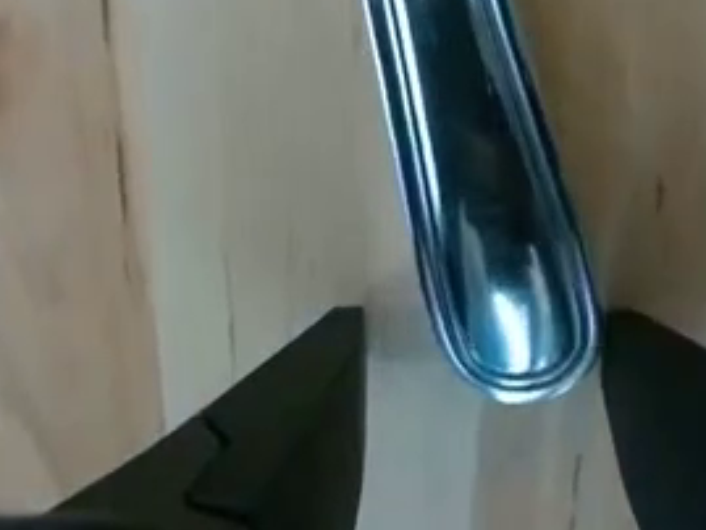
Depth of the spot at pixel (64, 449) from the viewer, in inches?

4.4 in, roughly.

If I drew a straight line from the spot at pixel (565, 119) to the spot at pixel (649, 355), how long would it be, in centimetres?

Around 2.7 cm, point to point.

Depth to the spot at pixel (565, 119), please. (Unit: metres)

Roughly 0.081 m.

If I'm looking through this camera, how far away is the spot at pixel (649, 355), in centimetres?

Roughly 8.8 cm from the viewpoint.

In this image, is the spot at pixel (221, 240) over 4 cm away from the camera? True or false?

true

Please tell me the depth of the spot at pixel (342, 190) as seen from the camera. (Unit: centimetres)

Maybe 8.7 cm.

